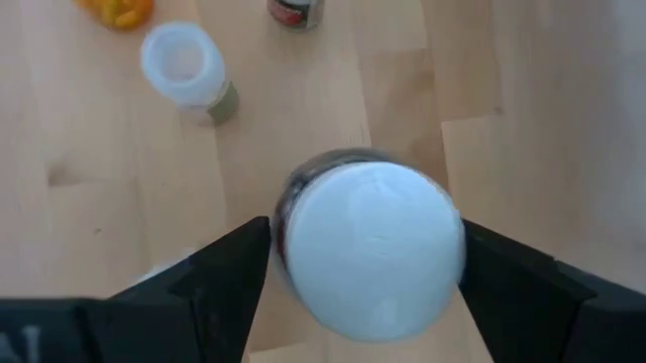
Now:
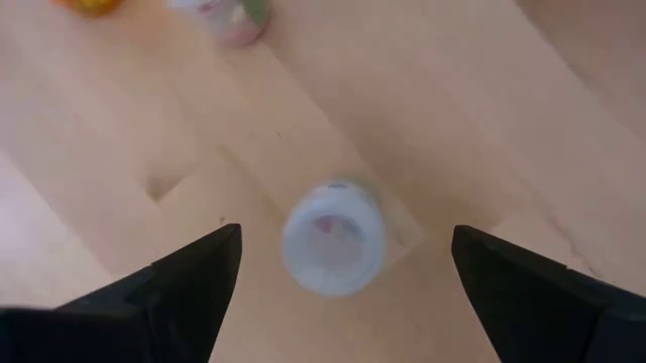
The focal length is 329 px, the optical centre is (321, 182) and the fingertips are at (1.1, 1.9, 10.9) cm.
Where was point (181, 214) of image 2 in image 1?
[62, 208]
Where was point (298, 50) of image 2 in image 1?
[236, 143]
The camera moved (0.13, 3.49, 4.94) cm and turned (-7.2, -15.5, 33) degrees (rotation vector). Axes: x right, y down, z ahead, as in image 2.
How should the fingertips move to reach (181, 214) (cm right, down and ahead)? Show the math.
Same point in image 1: (62, 208)
Lens distortion: small
Without the rotation = (62, 208) rotated by (7.2, 15.5, -33) degrees = (218, 260)
Disparity in y = 260 - 214 = 46 px
Pixels from centre = 260 - 182 = 78 px
Depth = (focal length × move down - pixels from centre × move ahead) / disparity = (329 × 3.49 - 78 × 4.94) / 46 = (1148.21 - 385.32) / 46 = 762.89 / 46 = 16.6 cm
Right of the camera = (x - centre x) × depth / focal length = (181 - 321) × 16.6 / 329 = -7.1 cm
Down from the camera = (y - centre y) × depth / focal length = (214 - 182) × 16.6 / 329 = 1.6 cm
From the fingertips = (right, down, depth) - fingertips = (-7.1, 1.6, 16.6) - (1.1, 1.9, 10.9) = (-8.2, -0.3, 5.7) cm
Would closing now pinch that exact spot? no
